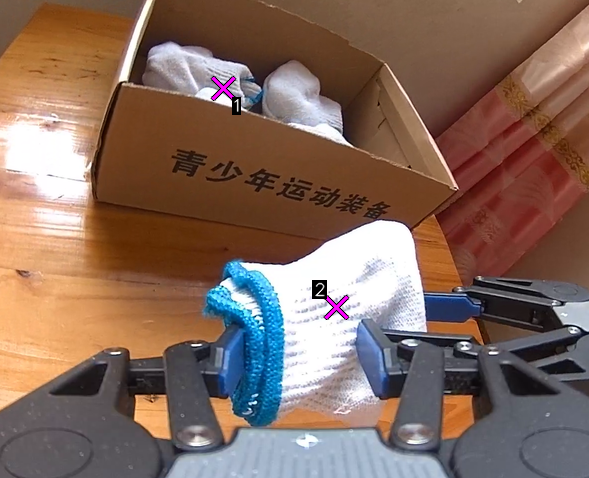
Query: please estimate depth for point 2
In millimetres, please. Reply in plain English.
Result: It's roughly 155 millimetres from the lens.
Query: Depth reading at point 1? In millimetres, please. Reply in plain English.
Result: Estimated at 328 millimetres.
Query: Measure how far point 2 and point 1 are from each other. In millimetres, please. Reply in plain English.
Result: Roughly 258 millimetres in a straight line.
